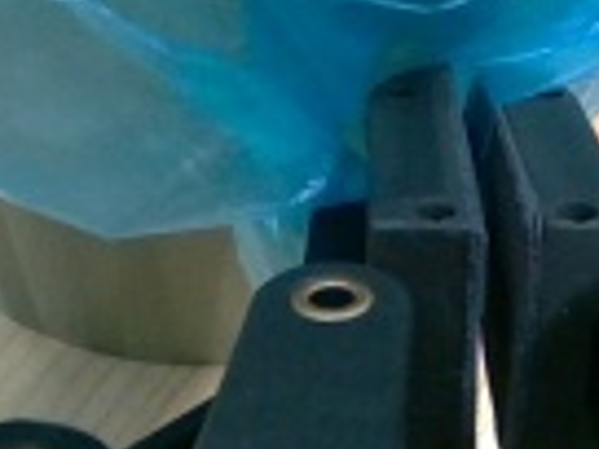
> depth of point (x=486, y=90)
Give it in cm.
Around 10.5 cm.
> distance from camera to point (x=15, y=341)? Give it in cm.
That's 20.4 cm.
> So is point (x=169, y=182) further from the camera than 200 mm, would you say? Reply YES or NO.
NO.
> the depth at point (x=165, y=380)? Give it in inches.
8.0 in from the camera.
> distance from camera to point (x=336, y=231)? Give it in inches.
It's roughly 3.5 in from the lens.
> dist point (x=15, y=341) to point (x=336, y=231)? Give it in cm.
About 13.2 cm.
